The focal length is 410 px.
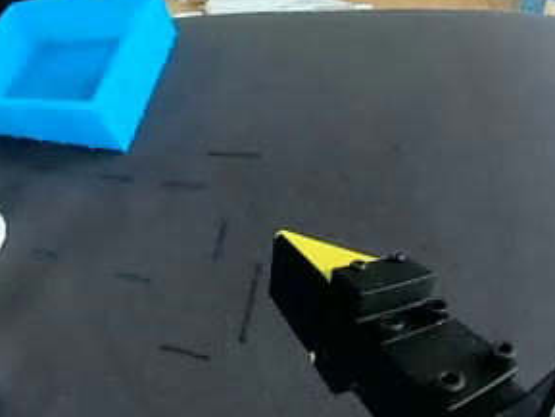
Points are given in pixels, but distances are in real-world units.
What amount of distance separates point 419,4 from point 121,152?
57.20 inches

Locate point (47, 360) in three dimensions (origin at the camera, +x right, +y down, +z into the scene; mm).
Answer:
(-162, 129, 265)

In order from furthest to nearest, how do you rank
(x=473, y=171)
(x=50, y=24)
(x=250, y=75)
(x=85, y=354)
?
(x=50, y=24), (x=250, y=75), (x=473, y=171), (x=85, y=354)

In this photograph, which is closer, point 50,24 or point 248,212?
point 248,212

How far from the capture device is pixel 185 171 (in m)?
0.33

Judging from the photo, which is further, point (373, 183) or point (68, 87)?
point (68, 87)

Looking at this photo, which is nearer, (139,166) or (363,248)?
(363,248)

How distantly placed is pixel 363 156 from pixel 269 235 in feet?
0.32

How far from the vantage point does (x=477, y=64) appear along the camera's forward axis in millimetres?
347

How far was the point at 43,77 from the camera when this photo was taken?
0.40 meters

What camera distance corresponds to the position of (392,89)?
34.6cm

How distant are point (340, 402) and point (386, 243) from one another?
0.11m

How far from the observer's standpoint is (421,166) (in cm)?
31.3

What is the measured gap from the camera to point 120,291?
11.46 inches

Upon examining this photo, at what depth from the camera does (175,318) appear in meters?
0.28

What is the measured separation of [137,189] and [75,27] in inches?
9.52

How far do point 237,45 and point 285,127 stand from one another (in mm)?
118

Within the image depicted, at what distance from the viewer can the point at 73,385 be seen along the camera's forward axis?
25.7 cm

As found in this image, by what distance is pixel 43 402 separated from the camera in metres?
0.25

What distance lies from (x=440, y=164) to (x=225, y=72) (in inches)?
8.66

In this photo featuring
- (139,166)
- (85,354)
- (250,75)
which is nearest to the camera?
(85,354)

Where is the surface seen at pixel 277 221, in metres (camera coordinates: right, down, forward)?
(0.000, 0.010, 0.307)

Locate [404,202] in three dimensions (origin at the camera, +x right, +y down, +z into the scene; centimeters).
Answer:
(9.7, 0.1, 30.2)
